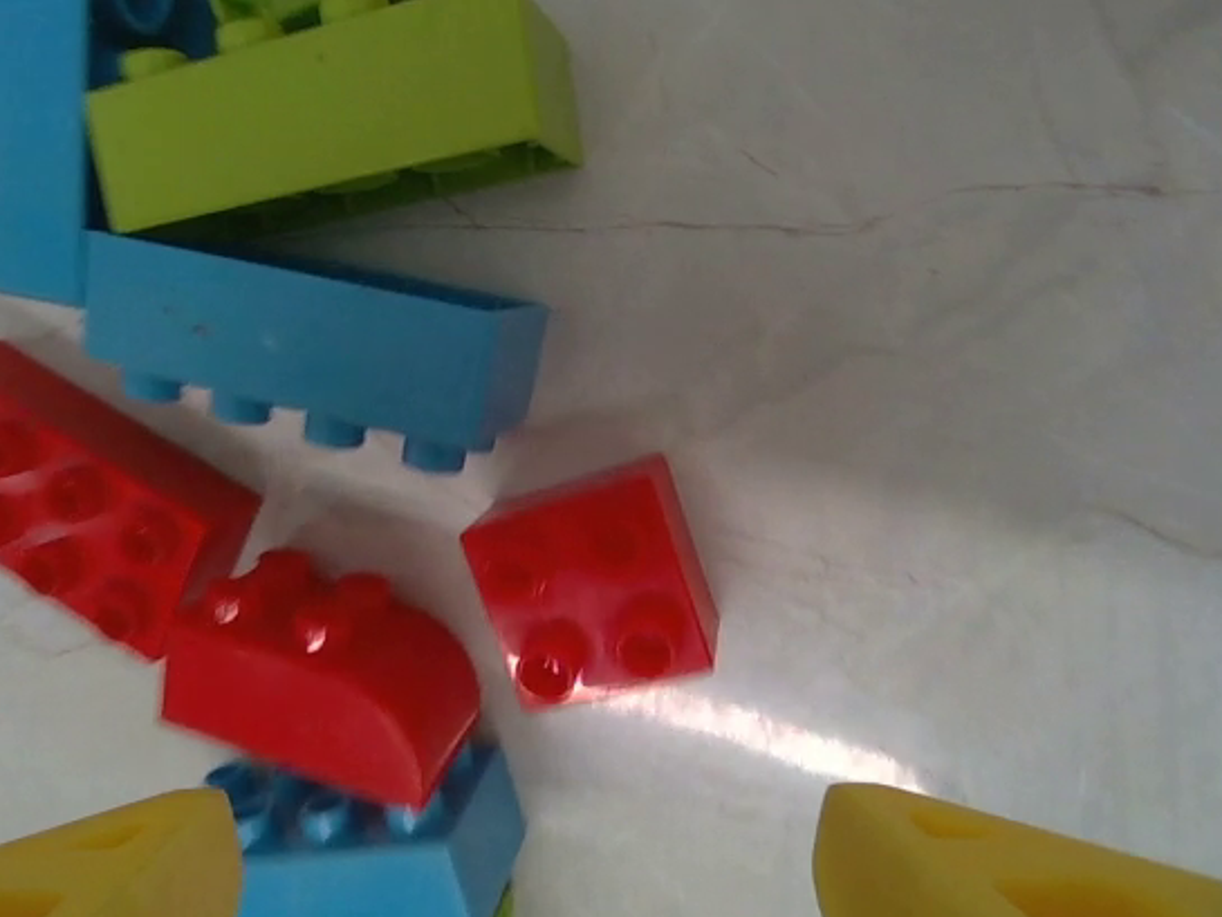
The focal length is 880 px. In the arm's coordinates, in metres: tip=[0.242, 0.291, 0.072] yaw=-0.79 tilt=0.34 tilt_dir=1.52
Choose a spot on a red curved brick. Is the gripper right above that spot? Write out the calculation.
Red curved brick: at (319, 667)
Going straight down, the gripper lands at: (590, 669)
Offset right in the picture ≈ -0.040 m
Offset up in the picture ≈ 0.001 m
Picture right, in the arm's axes = (cos(yaw), sin(yaw)) = (cos(-0.79), sin(-0.79)) = (0.704, -0.710)
Picture up, in the arm's axes = (-sin(yaw), cos(yaw)) = (0.710, 0.704)
Move = offset right * picture right + offset up * picture up = -0.040 * (0.704, -0.710) + 0.001 * (0.710, 0.704) = (-0.027, 0.029) m
Goal = tip + move = (0.242, 0.291) + (-0.027, 0.029) = (0.215, 0.320) m
Distance to move = sqrt((-0.027)^2 + 0.029^2) = 0.040 m
Lined up (within 0.02 m)? 0.040 >= 0.02, so no
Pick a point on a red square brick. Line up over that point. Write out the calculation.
Red square brick: at (593, 577)
Going straight down, the gripper lands at: (590, 669)
Offset right in the picture ≈ 0.001 m
Offset up in the picture ≈ 0.015 m
Picture right, in the arm's axes = (cos(yaw), sin(yaw)) = (cos(-0.79), sin(-0.79)) = (0.704, -0.710)
Picture up, in the arm's axes = (-sin(yaw), cos(yaw)) = (0.710, 0.704)
Move = offset right * picture right + offset up * picture up = 0.001 * (0.704, -0.710) + 0.015 * (0.710, 0.704) = (0.011, 0.010) m
Goal = tip + move = (0.242, 0.291) + (0.011, 0.010) = (0.253, 0.301) m
Distance to move = sqrt(0.011^2 + 0.010^2) = 0.015 m
Lined up before the move (within 0.02 m)? 0.015 < 0.02, so yes
